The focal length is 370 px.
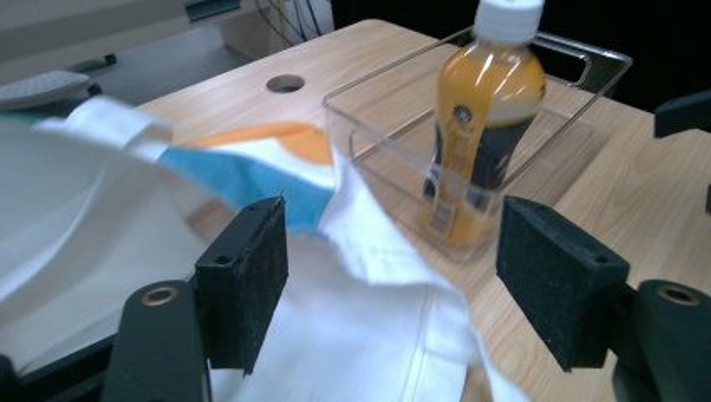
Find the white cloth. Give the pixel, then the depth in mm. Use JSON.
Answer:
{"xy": [378, 334], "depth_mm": 219}

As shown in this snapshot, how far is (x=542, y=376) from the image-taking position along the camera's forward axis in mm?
216

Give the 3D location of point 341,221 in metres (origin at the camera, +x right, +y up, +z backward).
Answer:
(-0.010, -0.013, -0.233)

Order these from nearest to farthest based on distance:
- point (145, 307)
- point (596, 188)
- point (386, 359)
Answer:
point (145, 307)
point (386, 359)
point (596, 188)

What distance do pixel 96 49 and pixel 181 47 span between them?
882 millimetres

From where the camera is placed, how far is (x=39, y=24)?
3.452ft

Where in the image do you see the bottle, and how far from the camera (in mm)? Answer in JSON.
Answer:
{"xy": [478, 126], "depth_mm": 200}

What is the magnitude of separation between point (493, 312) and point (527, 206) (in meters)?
0.178

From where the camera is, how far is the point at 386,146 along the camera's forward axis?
0.256 m

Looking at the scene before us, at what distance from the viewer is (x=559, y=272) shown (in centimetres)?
7.4

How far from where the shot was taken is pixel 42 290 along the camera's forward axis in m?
0.230

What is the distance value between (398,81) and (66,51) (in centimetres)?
120.2

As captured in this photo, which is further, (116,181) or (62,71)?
(62,71)

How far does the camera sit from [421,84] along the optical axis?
464 millimetres

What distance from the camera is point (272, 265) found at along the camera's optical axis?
0.086 meters

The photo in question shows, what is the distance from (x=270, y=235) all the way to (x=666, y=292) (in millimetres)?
77

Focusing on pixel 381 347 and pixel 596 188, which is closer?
pixel 381 347

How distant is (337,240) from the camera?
22.0 cm

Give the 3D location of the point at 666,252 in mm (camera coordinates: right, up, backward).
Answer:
(238, -39, -276)
